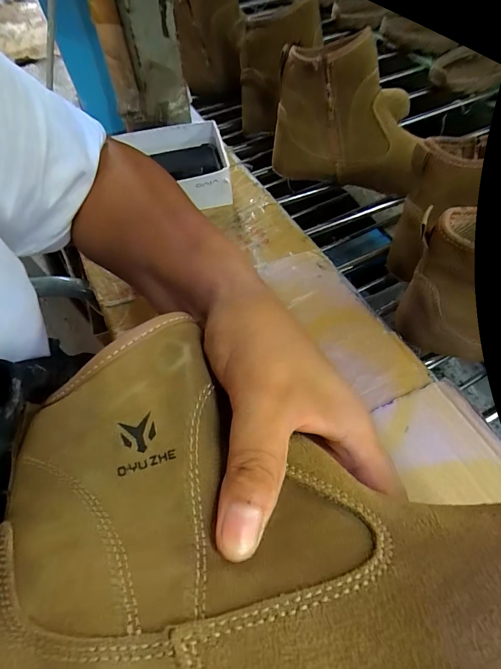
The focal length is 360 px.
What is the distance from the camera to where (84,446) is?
146mm

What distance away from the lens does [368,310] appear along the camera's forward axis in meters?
0.348

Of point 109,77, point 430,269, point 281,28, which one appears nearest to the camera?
point 430,269

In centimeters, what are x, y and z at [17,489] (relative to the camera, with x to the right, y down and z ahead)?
(-9.7, 6.5, 15.1)

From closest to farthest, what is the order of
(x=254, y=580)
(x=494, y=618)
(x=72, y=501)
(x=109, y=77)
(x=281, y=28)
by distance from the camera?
(x=494, y=618) < (x=254, y=580) < (x=72, y=501) < (x=109, y=77) < (x=281, y=28)

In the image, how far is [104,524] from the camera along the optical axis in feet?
0.437

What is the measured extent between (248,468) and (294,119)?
0.442 m

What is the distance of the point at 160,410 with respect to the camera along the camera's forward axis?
142 mm

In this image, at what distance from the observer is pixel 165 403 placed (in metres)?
0.144

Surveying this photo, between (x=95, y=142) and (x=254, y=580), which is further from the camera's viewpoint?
(x=95, y=142)

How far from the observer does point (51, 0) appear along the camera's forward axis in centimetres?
36.5

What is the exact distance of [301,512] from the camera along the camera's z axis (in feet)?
0.407

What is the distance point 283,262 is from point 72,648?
1.112 ft

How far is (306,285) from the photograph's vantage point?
0.362m

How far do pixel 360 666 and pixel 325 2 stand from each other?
1.023 m

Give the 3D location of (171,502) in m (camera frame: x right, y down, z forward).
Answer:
(-0.029, 0.061, 0.131)

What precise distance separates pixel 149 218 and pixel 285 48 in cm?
33.1

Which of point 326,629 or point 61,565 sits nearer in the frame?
point 326,629

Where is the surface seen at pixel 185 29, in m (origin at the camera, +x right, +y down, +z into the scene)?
(-0.098, -0.458, 0.543)

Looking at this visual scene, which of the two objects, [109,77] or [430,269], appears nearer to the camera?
[430,269]

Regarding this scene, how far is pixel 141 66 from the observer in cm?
37.4

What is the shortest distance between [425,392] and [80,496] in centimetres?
26.3

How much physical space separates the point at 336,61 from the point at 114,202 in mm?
313
